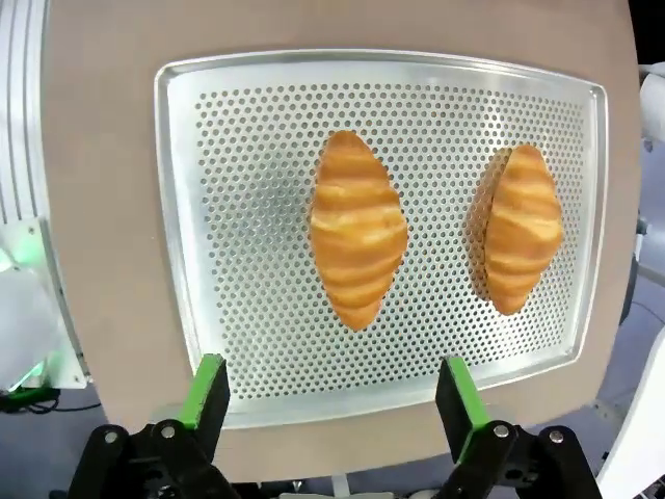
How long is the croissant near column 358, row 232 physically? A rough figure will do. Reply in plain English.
Measured end to end, the croissant near column 358, row 232 is approximately 5 inches.
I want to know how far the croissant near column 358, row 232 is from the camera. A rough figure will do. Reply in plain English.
Relative to the camera, the croissant near column 358, row 232 sits at a depth of 10 inches.
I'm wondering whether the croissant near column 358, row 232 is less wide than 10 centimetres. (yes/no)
Yes
